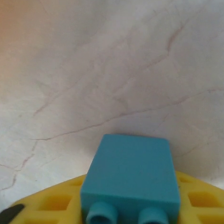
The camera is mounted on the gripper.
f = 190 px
In terms of distance to the camera, which is greater: the blue brick at (128, 171) or the point at (80, 145)?
the point at (80, 145)
What's the distance to the point at (202, 90) from the camera position?
77 mm
Estimate how far from the lens the point at (68, 51) is.
90 mm
Which of the point at (171, 152) and the point at (78, 210) is the camera farther from?
the point at (171, 152)
